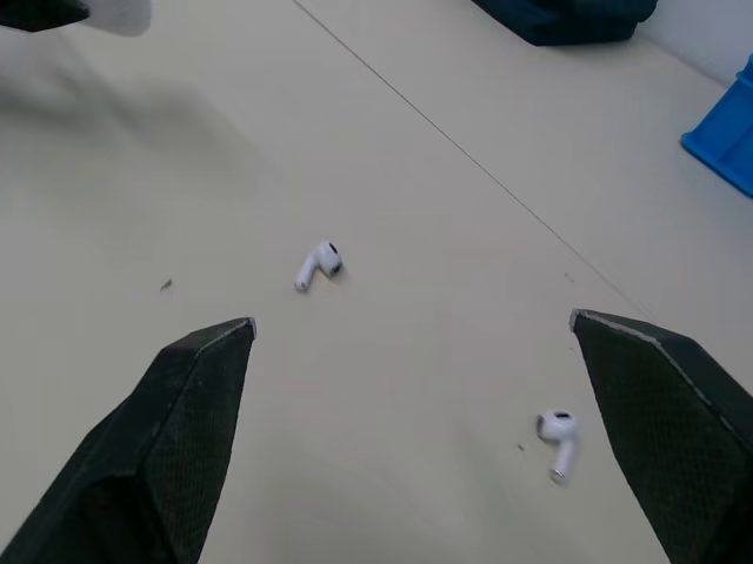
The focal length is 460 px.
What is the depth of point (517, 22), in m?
0.48
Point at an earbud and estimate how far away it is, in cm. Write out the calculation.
Location: (325, 257)
Edges: (297, 289), (337, 250)
Apparent span = sqrt((337 - 297)^2 + (289 - 250)^2) = 56 px
Actual span ≈ 2.9 cm
Distance = focal length * actual span / apparent span = 460 * 2.9 / 56 = 23.8 cm
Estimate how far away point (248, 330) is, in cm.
10.1
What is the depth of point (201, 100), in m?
0.31
